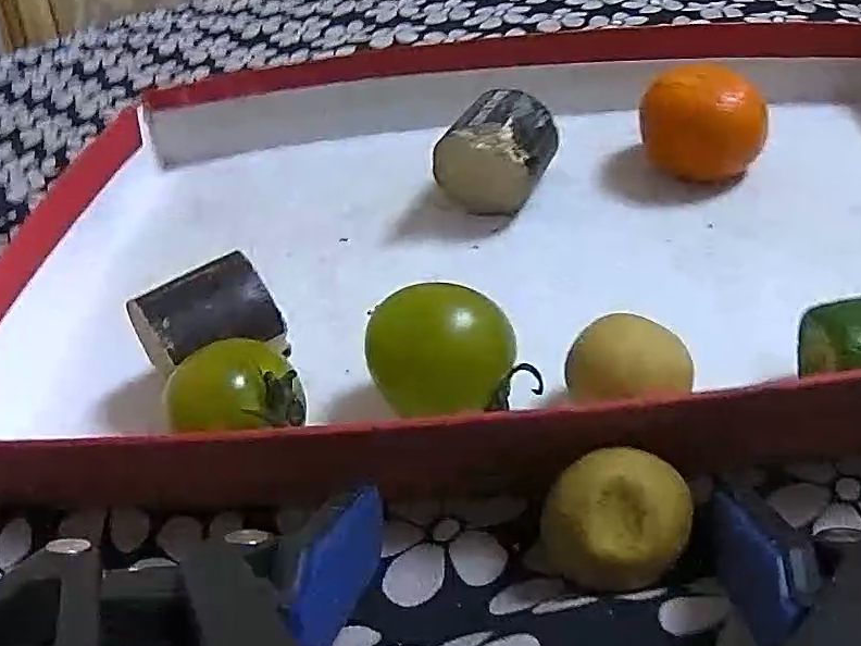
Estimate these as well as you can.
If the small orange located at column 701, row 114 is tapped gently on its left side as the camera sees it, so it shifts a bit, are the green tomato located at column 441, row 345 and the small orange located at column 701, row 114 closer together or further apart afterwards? further apart
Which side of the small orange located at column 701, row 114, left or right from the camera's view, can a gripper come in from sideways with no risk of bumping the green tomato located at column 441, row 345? right
